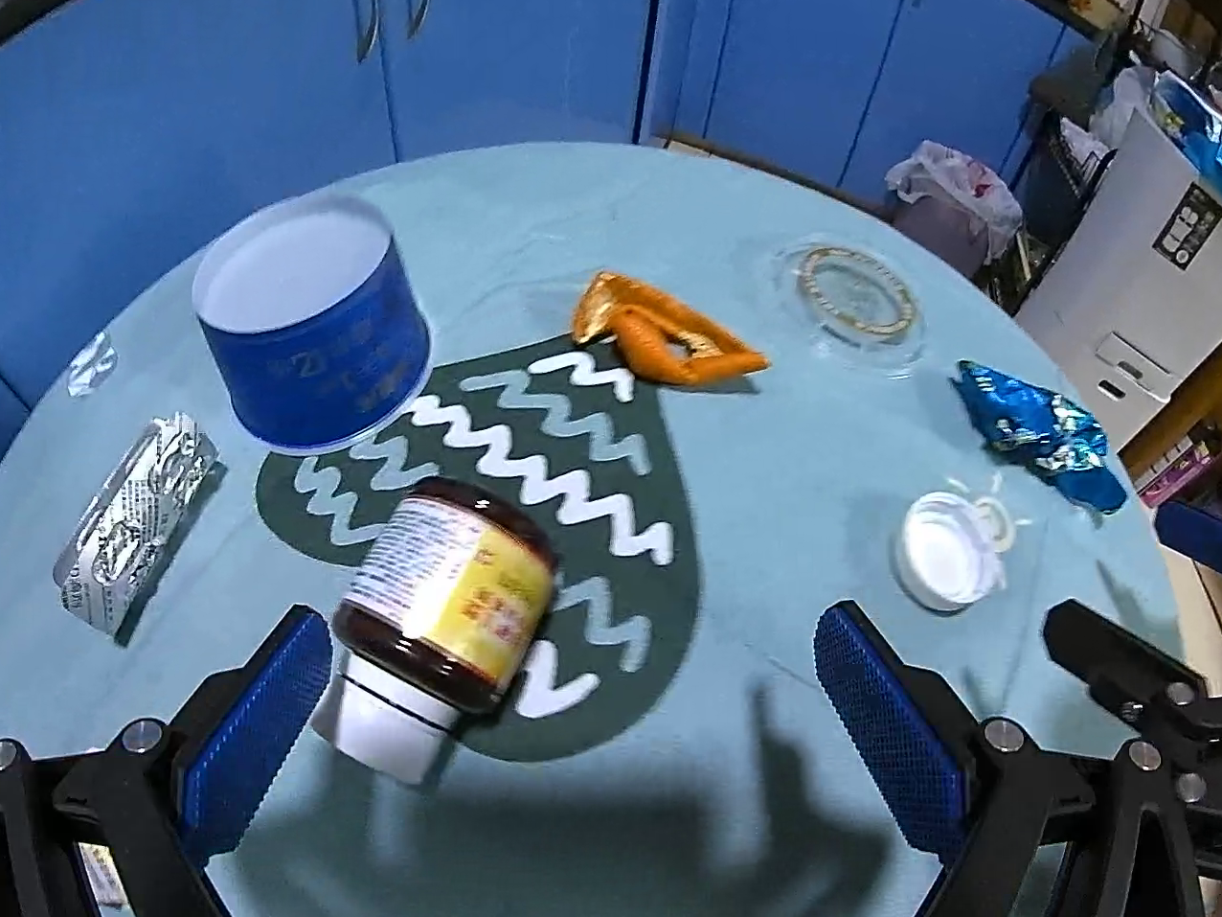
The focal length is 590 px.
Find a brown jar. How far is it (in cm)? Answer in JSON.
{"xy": [455, 604], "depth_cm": 11.9}
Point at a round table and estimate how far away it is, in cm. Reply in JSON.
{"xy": [479, 891], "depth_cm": 11.8}
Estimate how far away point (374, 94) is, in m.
0.401
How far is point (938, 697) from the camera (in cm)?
7.2
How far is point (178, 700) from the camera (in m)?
0.137
